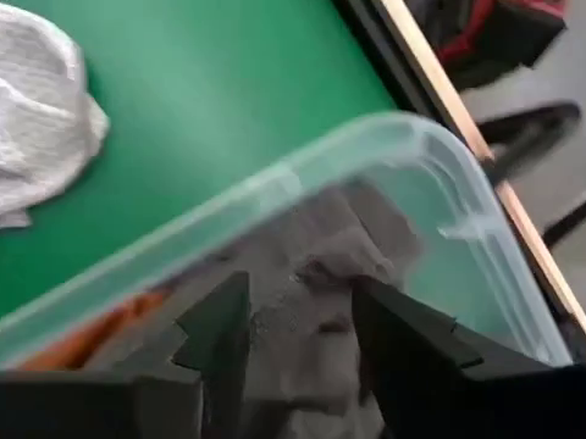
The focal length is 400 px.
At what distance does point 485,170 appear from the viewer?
10.33 inches

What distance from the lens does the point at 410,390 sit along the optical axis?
0.074 meters

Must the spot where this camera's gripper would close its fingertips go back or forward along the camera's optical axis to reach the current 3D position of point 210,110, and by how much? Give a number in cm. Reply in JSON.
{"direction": "forward", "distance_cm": 13.6}

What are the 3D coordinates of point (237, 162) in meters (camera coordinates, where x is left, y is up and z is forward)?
(0.036, 0.036, 0.250)

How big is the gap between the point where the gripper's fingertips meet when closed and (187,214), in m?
0.154

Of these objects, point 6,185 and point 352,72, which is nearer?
point 6,185

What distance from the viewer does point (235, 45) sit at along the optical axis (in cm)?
24.7

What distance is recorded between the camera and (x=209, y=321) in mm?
74

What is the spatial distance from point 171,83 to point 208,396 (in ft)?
0.725

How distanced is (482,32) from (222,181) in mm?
818

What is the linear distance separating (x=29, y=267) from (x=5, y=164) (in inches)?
2.59

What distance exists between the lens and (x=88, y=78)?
0.230 m

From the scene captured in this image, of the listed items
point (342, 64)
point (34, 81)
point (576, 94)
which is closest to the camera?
point (34, 81)

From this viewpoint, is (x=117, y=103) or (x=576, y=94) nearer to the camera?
(x=117, y=103)

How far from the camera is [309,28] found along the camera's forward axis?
25.6 cm

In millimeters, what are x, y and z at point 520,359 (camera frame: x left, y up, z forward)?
(-36, -22, 65)

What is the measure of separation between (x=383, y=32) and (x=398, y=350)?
0.236 m

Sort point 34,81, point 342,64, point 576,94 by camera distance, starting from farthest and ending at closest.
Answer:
1. point 576,94
2. point 342,64
3. point 34,81

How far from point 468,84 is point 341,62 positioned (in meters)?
0.858

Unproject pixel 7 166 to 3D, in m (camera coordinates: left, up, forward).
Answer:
(0.154, 0.029, 0.201)

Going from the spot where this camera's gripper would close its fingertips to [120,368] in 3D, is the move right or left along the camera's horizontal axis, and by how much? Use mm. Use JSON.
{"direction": "left", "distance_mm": 28}

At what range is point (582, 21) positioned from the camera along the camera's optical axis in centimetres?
127.0

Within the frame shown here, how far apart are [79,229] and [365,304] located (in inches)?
7.94

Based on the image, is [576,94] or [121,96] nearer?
[121,96]

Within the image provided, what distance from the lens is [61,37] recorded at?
0.211 m

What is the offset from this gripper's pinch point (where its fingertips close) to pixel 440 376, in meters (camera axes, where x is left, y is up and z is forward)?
(-0.021, -0.006, -0.045)

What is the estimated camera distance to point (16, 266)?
0.226 meters
